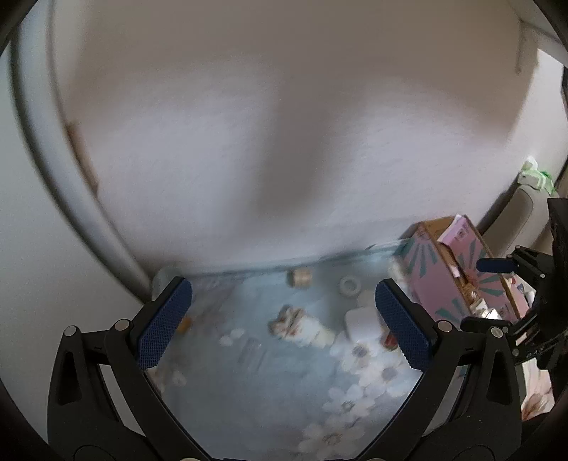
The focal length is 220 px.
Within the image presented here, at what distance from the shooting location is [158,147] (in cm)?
19.1

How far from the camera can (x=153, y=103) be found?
0.153 metres

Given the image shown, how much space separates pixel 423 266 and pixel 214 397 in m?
0.416

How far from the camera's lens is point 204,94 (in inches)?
6.42

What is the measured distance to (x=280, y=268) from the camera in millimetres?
377

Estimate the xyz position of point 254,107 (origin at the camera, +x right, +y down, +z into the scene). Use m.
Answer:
(-0.027, -0.120, 0.185)

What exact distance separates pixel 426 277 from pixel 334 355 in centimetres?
22.6

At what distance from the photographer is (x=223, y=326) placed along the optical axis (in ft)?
0.990

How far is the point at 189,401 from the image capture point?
0.213 m

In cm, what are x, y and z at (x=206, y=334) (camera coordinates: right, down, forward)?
(-11.6, 15.4, 28.9)

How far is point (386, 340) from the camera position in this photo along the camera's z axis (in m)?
0.296

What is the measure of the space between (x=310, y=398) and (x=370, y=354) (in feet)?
0.380

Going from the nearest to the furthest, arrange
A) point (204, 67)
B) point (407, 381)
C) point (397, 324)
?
point (397, 324) → point (204, 67) → point (407, 381)

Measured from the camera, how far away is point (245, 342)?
0.946 feet

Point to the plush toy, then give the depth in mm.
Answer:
(298, 325), 315 mm

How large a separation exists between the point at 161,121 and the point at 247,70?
97 mm

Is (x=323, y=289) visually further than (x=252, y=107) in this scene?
Yes

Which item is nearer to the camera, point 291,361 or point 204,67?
point 204,67
